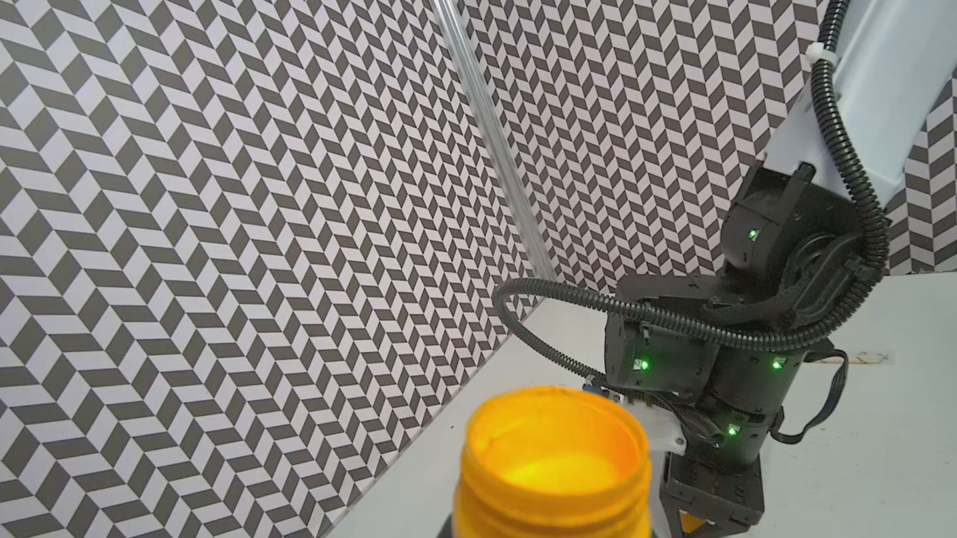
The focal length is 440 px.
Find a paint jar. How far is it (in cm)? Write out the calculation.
Location: (553, 530)
Edge pixels: (453, 512), (648, 512)
Apparent size = 648 − 453 = 195 px
Real size ≈ 2.9 cm
Distance from the camera = focal length × real size / apparent size = 440 × 2.9 / 195 = 6.5 cm
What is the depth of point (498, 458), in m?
0.069
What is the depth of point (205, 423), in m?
0.502
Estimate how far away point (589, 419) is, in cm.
7.5
